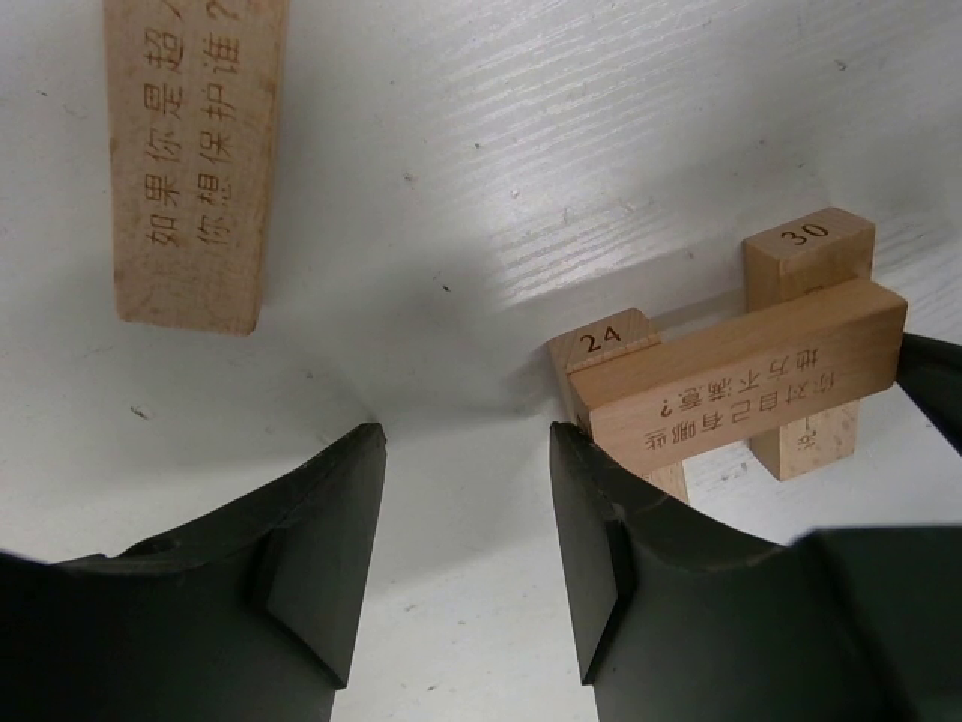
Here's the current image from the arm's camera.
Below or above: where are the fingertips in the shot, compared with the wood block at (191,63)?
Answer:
Below.
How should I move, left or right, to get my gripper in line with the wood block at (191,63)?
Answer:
Left.
